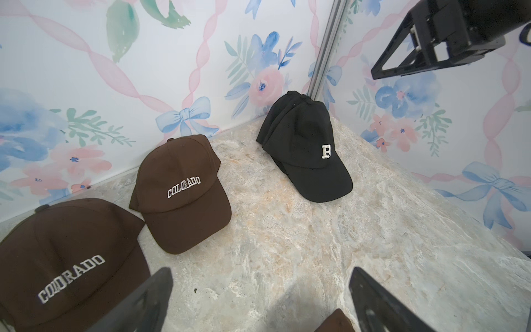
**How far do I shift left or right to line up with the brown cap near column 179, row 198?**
Left 6.3 inches.

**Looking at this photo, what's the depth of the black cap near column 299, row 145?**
18.7 inches.

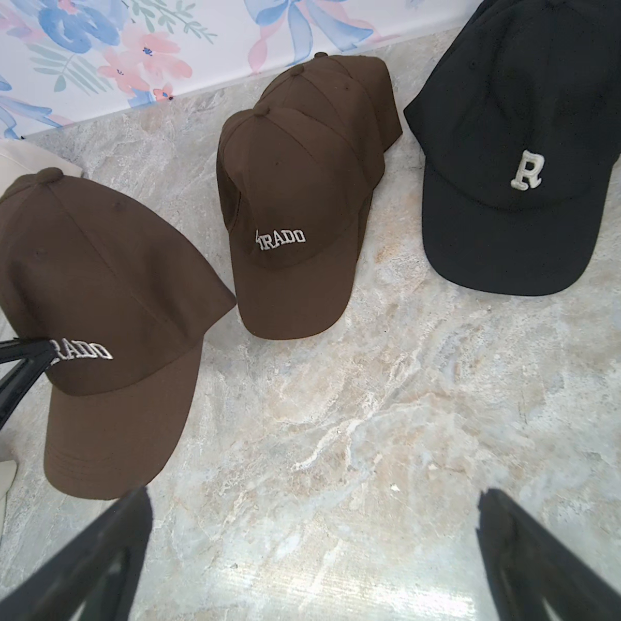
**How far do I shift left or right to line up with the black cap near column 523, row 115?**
Right 6.9 inches.

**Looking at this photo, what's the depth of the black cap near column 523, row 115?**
12.0 inches.

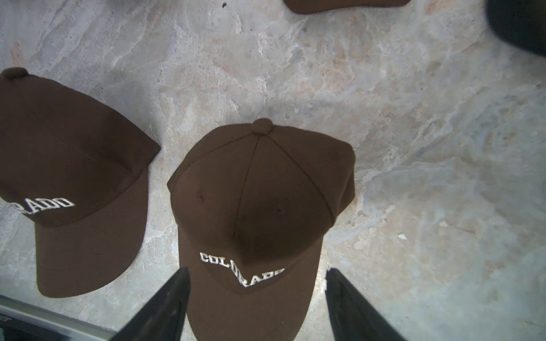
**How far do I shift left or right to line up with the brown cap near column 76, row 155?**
Left 6.7 inches.

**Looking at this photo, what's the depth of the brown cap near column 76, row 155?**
6.9 inches.

